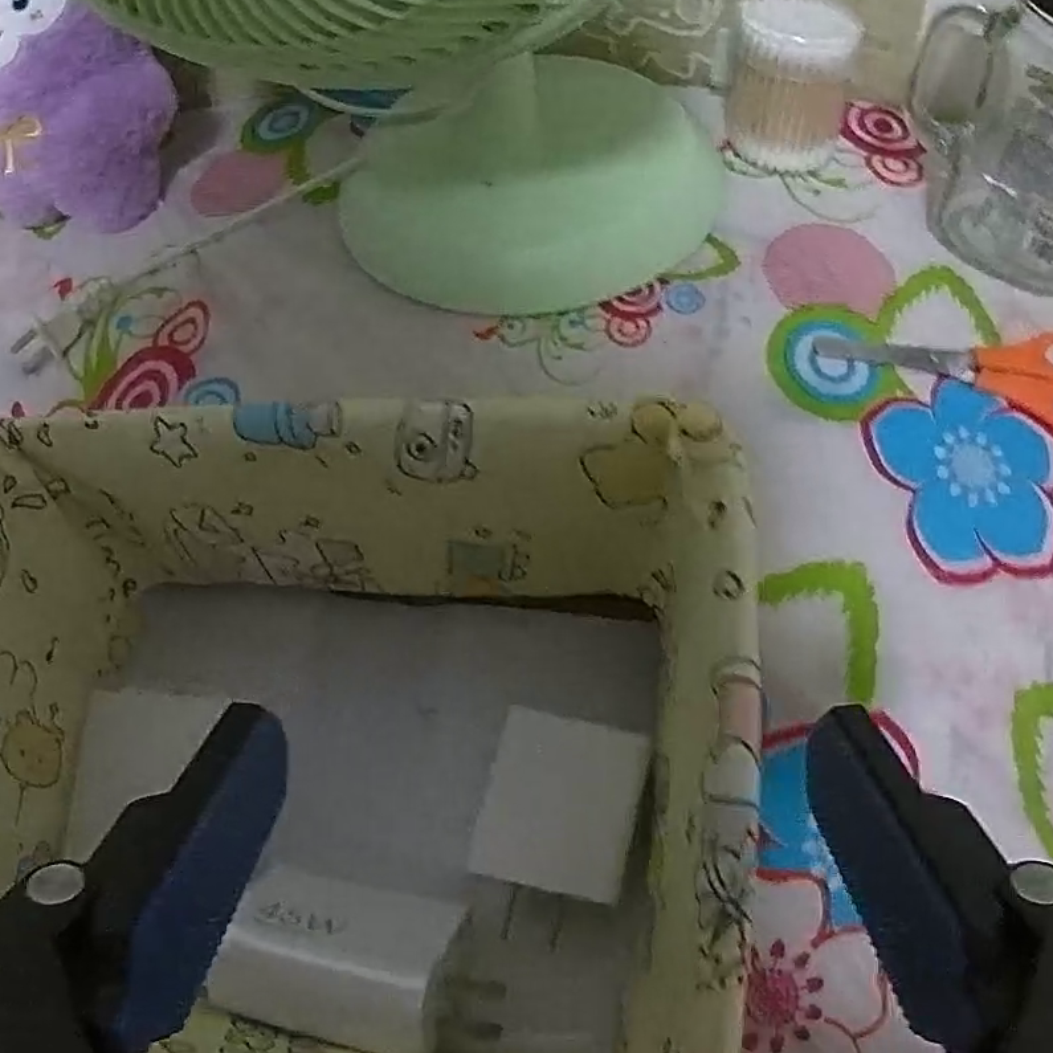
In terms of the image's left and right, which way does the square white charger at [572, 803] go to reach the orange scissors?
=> Right.
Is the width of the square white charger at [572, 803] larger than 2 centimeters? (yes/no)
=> Yes.
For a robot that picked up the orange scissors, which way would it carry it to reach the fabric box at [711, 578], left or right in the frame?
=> Left.
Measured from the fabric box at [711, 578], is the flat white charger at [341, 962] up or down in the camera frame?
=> Down.
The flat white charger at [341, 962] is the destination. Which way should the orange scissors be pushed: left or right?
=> Left.
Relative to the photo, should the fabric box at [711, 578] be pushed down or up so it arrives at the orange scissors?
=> Up.
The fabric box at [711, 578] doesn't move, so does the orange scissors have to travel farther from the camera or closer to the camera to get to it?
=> Closer.
